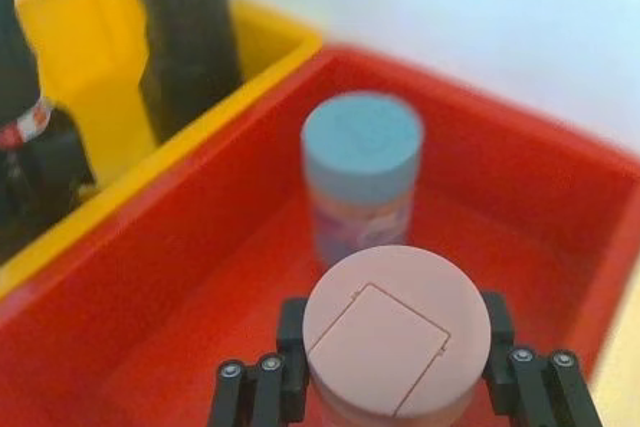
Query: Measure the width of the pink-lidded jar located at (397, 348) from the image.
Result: The estimated width of the pink-lidded jar located at (397, 348) is 2.0 inches.
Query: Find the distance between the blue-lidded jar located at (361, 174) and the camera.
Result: In this image, the depth of the blue-lidded jar located at (361, 174) is roughly 8.6 inches.
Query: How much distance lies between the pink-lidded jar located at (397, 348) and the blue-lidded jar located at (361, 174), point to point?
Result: The Euclidean distance from the pink-lidded jar located at (397, 348) to the blue-lidded jar located at (361, 174) measures 3.4 inches.
